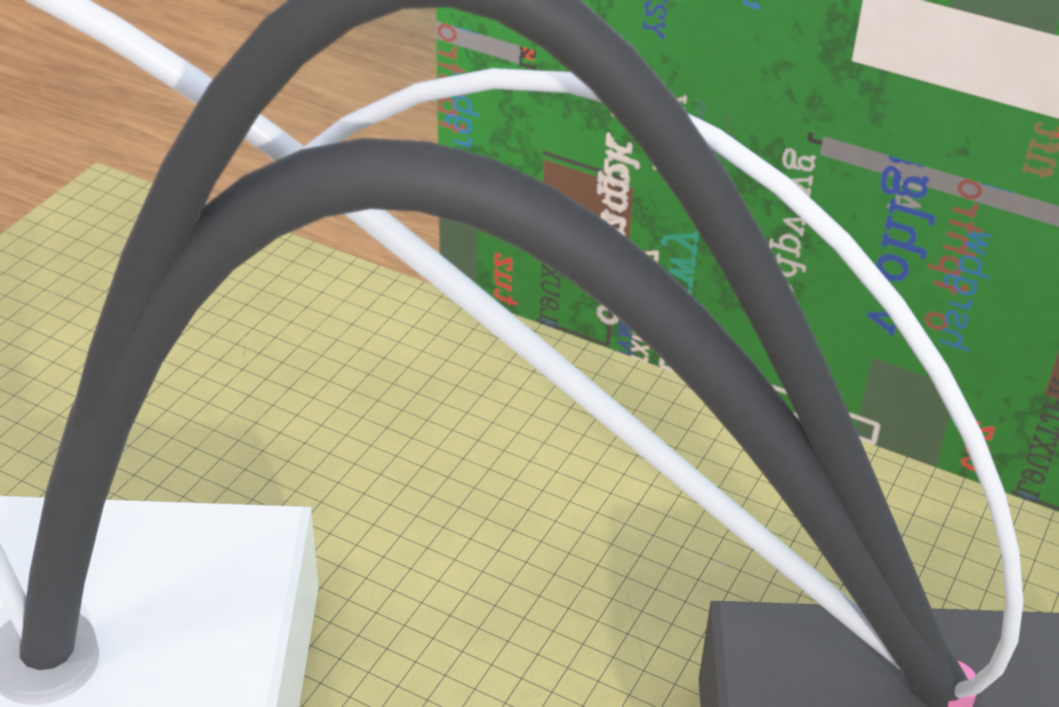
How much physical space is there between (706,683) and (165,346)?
0.177 m

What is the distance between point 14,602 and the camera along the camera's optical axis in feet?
1.199

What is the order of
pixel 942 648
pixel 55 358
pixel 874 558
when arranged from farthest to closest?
pixel 55 358 > pixel 942 648 > pixel 874 558

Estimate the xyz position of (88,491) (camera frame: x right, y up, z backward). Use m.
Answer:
(-0.091, -0.028, -0.327)

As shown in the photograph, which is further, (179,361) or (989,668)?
(179,361)

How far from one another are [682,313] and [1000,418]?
0.562m

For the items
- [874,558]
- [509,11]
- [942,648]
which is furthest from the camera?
[942,648]

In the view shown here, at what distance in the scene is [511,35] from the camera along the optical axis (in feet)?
2.681

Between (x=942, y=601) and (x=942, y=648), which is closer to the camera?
(x=942, y=648)

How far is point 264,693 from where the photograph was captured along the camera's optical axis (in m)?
0.375

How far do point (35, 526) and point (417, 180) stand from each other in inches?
7.73

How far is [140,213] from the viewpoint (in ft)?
0.917

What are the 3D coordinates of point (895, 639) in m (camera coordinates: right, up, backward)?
(0.082, -0.064, -0.356)

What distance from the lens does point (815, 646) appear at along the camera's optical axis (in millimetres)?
390

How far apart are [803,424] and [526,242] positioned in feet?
0.237

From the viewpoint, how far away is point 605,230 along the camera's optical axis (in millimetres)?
281

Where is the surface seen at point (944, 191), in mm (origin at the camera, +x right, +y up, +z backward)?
(196, 76, -748)

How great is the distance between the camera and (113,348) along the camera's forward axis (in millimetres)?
298

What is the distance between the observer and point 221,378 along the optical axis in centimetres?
51.2

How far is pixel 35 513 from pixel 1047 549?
287 millimetres

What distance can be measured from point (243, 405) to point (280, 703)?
0.143m

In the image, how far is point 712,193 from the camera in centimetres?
26.9
